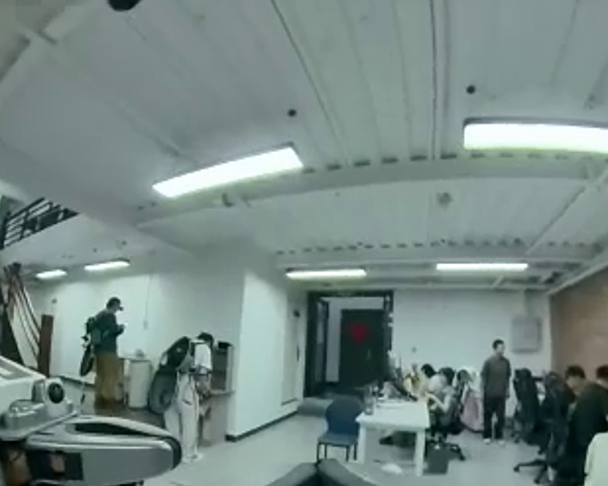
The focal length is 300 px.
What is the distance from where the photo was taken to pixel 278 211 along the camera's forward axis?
355.3cm

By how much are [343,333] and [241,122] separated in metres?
4.07

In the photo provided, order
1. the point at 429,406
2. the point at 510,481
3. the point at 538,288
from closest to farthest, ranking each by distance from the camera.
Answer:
the point at 510,481 → the point at 429,406 → the point at 538,288

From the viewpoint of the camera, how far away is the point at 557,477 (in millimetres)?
1723

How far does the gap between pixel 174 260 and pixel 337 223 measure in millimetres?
2750

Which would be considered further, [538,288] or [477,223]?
[538,288]

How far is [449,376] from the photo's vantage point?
3234mm

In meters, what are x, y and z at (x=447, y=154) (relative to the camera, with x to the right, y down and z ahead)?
(1.134, -0.753, 2.305)

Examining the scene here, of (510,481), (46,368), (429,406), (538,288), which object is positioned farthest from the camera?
(538,288)

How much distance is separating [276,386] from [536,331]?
470.3cm

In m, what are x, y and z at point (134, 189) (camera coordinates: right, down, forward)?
(-1.818, -0.637, 3.101)

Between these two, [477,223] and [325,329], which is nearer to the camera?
[477,223]

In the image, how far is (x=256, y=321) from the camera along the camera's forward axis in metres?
4.31

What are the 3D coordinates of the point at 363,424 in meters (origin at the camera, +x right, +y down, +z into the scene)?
(0.479, 1.446, 2.076)

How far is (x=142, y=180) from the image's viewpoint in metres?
2.95

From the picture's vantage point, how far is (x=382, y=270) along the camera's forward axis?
4.82 meters

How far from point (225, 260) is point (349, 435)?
295.7cm

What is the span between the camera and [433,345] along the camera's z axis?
4684 millimetres

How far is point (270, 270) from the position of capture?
4872 mm

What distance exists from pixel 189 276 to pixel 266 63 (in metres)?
3.52

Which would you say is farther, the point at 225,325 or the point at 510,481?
the point at 225,325

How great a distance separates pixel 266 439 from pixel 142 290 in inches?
126.61

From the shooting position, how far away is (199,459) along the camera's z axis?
265.0 cm
